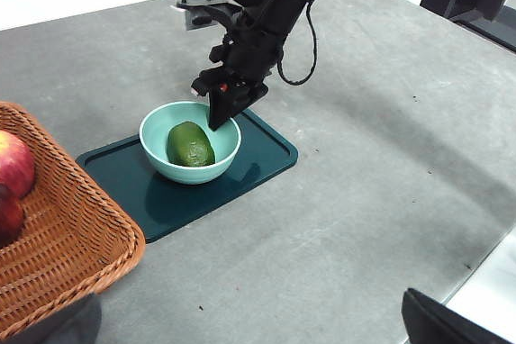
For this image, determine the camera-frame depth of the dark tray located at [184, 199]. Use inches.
The depth at the dark tray located at [184, 199] is 20 inches.
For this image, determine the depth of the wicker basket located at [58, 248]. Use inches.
The depth at the wicker basket located at [58, 248] is 17 inches.
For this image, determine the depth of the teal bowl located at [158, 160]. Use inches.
The depth at the teal bowl located at [158, 160] is 19 inches.
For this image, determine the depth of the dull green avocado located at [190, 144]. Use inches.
The depth at the dull green avocado located at [190, 144] is 20 inches.
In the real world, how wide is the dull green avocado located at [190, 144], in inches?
A gripper closing on the dull green avocado located at [190, 144] needs an opening of about 2 inches.
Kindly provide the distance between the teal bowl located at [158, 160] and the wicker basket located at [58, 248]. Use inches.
A string stretched from the teal bowl located at [158, 160] to the wicker basket located at [58, 248] would measure 6 inches.
